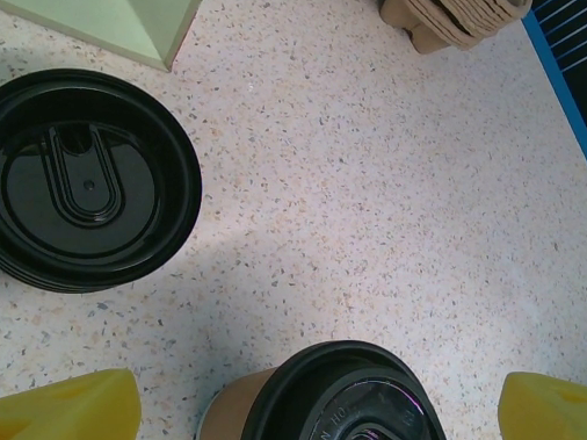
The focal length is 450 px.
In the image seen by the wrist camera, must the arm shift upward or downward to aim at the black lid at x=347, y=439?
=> down
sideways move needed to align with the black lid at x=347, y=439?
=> right by 0.4 in
